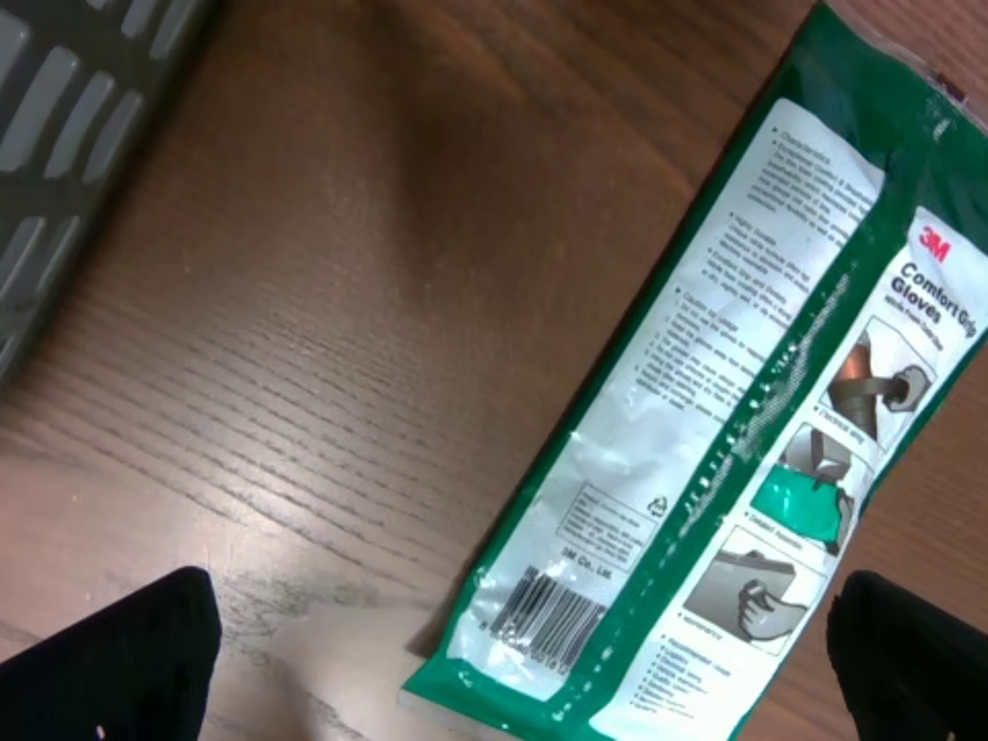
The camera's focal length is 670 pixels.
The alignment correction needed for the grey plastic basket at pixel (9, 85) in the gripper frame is 8.7 centimeters to the left and 6.6 centimeters up.
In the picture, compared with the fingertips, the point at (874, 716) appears lower.
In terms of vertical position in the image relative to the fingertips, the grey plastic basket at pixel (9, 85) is further up.
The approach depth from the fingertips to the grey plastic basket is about 5.2 centimeters.
